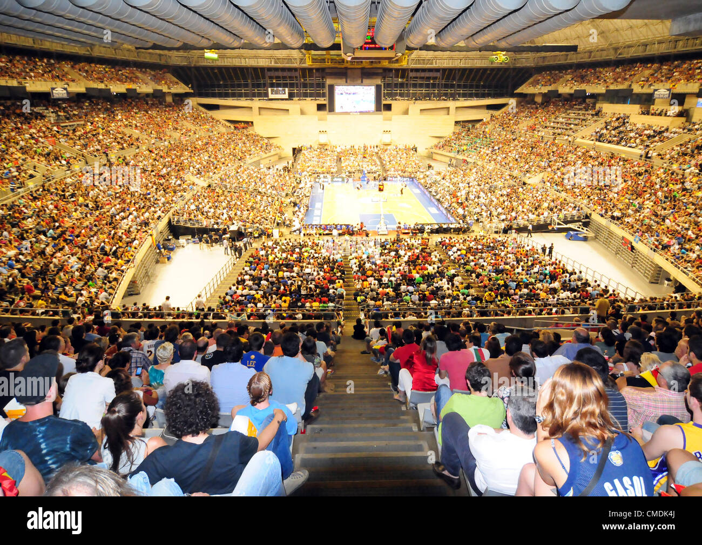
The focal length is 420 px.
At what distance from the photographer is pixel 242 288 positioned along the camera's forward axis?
54.3 ft

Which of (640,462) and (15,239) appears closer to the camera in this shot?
(640,462)

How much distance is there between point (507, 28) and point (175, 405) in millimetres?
25382

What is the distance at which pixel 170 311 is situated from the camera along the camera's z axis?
44.8ft

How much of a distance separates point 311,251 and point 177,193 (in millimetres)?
14176

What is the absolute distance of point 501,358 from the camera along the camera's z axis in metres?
5.61

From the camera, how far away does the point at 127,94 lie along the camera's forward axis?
45.2m

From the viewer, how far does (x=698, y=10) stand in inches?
696

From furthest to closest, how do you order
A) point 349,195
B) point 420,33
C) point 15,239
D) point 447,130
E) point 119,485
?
point 447,130, point 349,195, point 420,33, point 15,239, point 119,485

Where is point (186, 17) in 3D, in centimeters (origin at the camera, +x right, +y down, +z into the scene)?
(-832, -1286, 2116)

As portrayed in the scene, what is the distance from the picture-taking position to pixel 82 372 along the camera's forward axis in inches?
190

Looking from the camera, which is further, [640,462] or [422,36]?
[422,36]

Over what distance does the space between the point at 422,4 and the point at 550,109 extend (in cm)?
3480

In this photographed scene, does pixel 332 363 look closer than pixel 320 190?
Yes

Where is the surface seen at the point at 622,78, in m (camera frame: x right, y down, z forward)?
(25.31, -18.10, 39.03)

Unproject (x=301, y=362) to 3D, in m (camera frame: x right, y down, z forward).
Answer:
(-0.62, 1.11, 5.17)

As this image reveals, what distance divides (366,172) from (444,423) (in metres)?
44.7

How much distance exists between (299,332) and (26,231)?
1531 centimetres

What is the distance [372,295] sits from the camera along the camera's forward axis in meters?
16.2

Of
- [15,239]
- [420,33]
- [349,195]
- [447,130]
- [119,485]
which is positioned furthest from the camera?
[447,130]

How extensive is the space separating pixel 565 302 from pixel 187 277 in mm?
17330

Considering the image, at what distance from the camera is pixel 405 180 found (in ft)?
151

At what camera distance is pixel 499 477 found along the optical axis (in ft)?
10.6
